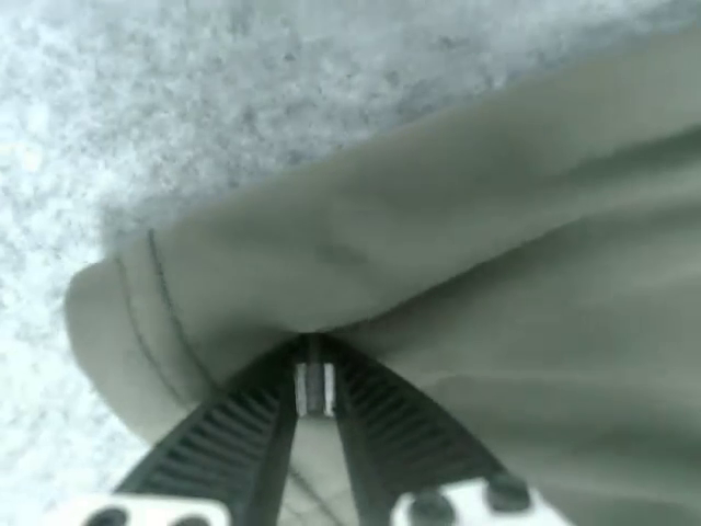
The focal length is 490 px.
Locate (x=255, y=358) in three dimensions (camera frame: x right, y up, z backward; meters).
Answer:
(-0.021, -0.021, -0.111)

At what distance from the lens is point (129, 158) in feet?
0.34

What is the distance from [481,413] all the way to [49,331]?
107 millimetres

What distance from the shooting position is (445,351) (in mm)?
116

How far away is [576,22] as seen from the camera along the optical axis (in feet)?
0.31

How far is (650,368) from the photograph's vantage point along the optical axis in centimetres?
11.6

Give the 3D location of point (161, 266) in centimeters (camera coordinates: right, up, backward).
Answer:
(-3.8, -0.1, -10.1)

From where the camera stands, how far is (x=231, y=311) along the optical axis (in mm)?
104

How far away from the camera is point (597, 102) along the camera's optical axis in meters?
0.09

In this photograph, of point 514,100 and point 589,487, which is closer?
point 514,100

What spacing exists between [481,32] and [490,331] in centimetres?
6.3

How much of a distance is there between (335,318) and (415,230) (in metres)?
0.03

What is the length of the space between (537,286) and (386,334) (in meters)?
0.04

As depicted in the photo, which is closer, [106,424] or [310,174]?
[310,174]

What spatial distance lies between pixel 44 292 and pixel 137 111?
4.9 cm

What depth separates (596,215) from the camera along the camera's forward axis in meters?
0.10

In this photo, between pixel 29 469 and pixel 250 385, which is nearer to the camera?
pixel 250 385

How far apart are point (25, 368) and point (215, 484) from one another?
0.07m

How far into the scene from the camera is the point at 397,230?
101 mm

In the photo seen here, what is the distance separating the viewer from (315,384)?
4.58 inches

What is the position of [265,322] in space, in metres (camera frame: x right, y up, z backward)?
(-0.018, -0.013, -0.107)
